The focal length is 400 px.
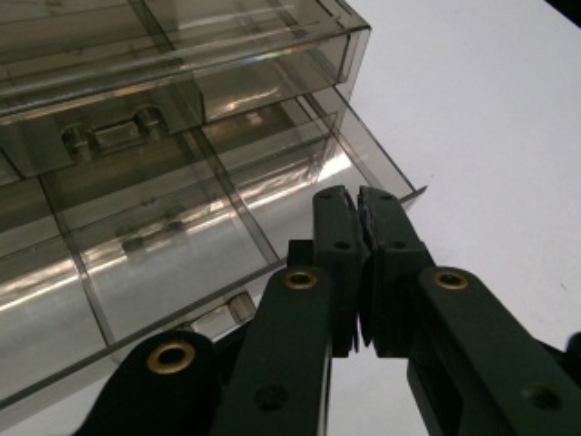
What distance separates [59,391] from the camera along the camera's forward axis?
144 millimetres

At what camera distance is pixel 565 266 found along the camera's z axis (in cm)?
24.3

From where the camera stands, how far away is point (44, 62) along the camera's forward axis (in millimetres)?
186

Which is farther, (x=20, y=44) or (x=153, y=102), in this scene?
(x=20, y=44)

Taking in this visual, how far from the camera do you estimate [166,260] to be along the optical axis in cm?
21.8

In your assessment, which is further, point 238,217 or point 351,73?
point 238,217

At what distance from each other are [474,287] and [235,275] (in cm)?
16.1

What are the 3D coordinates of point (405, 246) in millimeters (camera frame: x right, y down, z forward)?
(24, 6, 82)

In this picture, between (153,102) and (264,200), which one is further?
(264,200)

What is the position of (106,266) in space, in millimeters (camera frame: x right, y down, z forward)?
(-95, 25, 214)

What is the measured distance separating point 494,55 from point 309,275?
0.375 m

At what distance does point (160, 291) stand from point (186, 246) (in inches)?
1.11

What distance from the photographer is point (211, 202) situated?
0.761 ft

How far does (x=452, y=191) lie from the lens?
0.868 feet

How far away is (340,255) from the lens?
81mm

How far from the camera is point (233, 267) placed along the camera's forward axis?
0.219 m

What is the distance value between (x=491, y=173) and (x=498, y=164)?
0.013m
